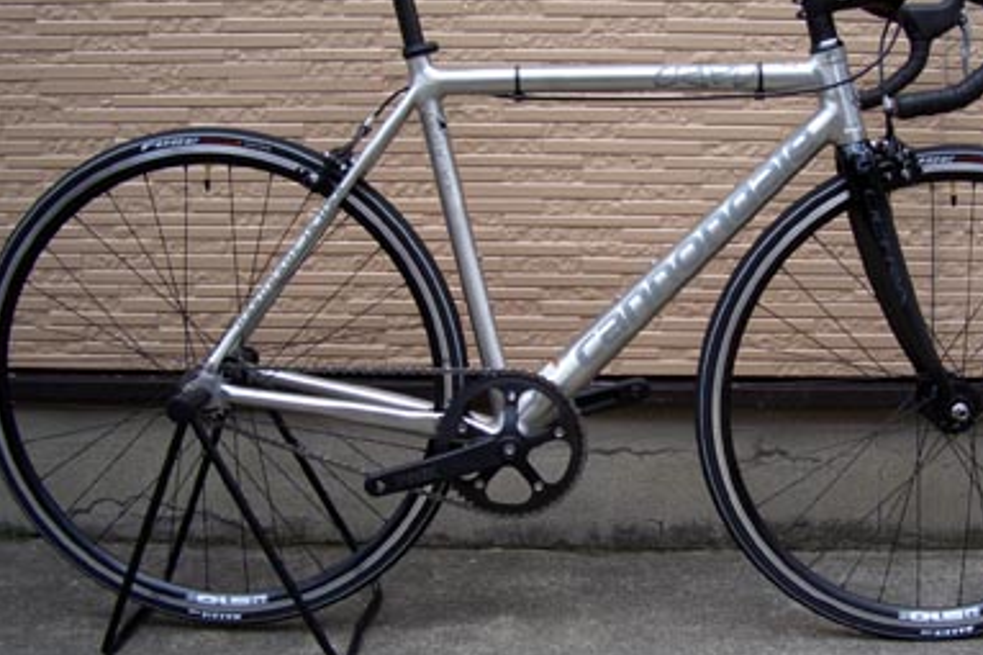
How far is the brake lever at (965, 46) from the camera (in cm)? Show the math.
Edge pixels: (964, 6), (964, 78)
Real size ≈ 10.3 cm
Size in pixels = 78 - 6 = 72 px
Focal length ≈ 1300 px
Depth = focal length * real size / size in pixels = 1300 * 10.3 / 72 = 186.0 cm
